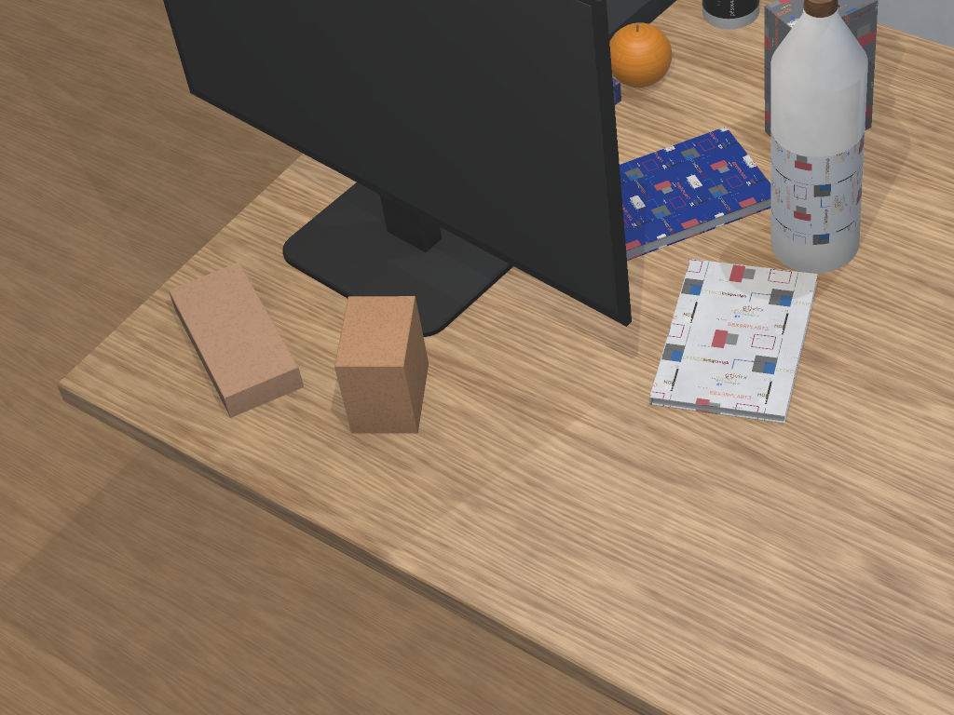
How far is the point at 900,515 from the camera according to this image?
5.467ft

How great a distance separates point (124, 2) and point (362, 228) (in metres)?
1.882

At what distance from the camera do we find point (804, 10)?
1.688 m

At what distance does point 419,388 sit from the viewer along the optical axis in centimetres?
180.4

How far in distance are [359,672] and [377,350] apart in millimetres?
946

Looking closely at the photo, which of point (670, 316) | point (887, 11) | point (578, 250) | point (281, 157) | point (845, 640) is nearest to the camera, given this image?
point (845, 640)

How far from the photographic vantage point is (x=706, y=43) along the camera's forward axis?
7.011 ft

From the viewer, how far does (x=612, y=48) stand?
6.779ft

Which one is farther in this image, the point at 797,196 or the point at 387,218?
the point at 387,218

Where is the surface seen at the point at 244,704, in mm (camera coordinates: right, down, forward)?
(-316, 472, 2563)

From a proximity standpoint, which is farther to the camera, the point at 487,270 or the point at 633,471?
the point at 487,270

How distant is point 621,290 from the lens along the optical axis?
1719 mm

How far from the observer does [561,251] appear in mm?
1746

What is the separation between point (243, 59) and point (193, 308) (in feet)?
0.861

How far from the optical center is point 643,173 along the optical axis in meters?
1.981

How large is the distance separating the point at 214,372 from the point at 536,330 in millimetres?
319

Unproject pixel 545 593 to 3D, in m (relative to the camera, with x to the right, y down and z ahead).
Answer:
(0.060, 0.207, 1.654)
